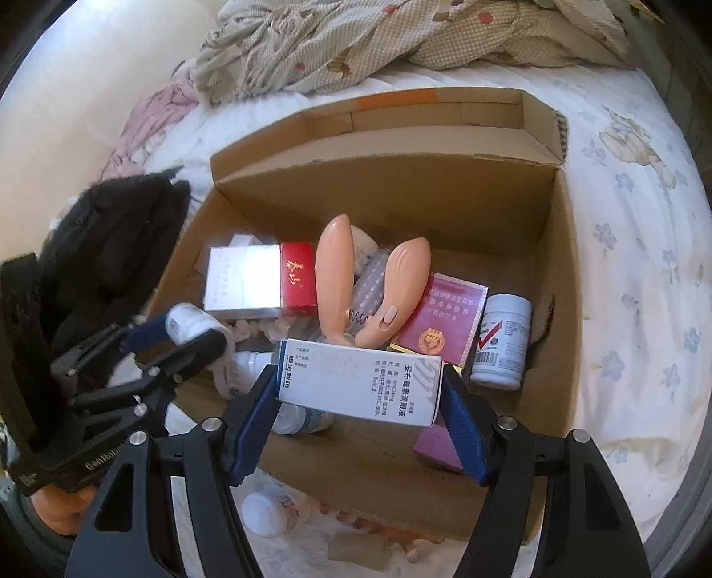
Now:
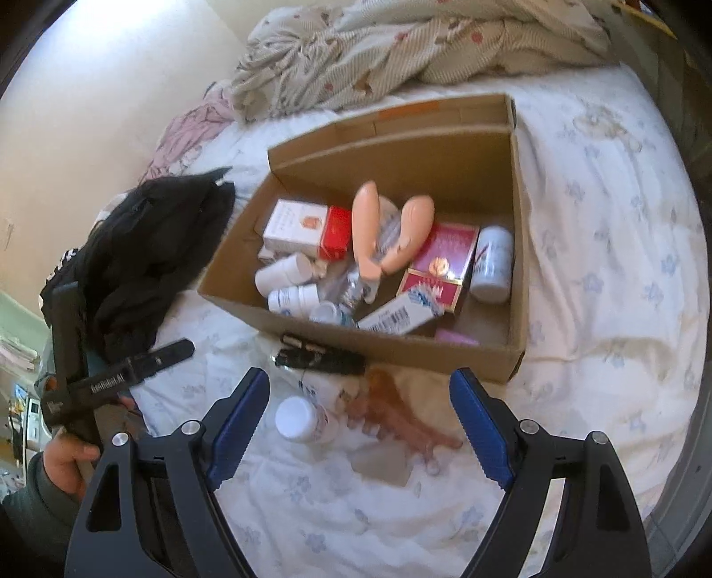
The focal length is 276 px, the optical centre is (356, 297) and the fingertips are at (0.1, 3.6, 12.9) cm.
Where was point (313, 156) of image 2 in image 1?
[269, 169]
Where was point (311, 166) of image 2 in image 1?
[267, 182]
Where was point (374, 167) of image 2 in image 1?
[350, 190]
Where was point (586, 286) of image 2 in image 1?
[605, 369]
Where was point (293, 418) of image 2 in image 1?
[259, 517]
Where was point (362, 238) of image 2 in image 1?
[329, 304]
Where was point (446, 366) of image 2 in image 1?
[430, 496]
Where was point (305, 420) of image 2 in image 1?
[272, 522]
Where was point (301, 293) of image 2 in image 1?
[252, 366]
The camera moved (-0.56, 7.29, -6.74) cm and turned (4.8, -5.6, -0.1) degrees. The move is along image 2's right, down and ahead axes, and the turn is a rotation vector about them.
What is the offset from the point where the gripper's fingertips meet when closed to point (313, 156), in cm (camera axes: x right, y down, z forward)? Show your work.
In image 1: (269, 169)
Lens distortion: too large to triangulate
Depth by eye ≈ 27.8 cm
Right of the camera ≈ -4.7 cm
Down from the camera ≈ -15.9 cm
Offset = (right, down, depth) - fingertips = (-4.7, -15.9, 27.8) - (0.1, 3.6, 12.9) = (-4.8, -19.5, 14.9) cm
Between the fingers? no
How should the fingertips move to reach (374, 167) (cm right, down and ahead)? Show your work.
In image 1: (350, 190)
Lens distortion: too large to triangulate
Depth by eye ≈ 26.4 cm
Right of the camera ≈ 1.9 cm
Down from the camera ≈ -13.5 cm
Offset = (right, down, depth) - fingertips = (1.9, -13.5, 26.4) - (0.1, 3.6, 12.9) = (1.8, -17.1, 13.5) cm
Between the fingers? no
